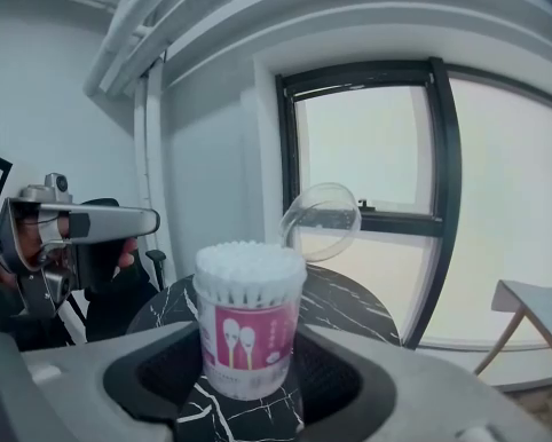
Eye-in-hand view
Report the depth value at point [206, 333]. Give it in meters. Leave out the unit.
0.066
What's the distance from my viewpoint to point [385, 195]? Give it in meters. Leave out the unit.
0.940
Estimate the extra distance from the camera to point [278, 78] compared with point [336, 324]. Give it in meters. Leave out the unit.
0.524
need distance point [278, 78] to point [160, 285]
Give it in meters. Leave out the unit.
1.520
How far does point [300, 81] lie from the point of view of this shot? Give it in meters. Leave out the unit.
0.929
Distance from camera to point [160, 285]: does it exceed 2 metres? Reply YES or NO.
NO
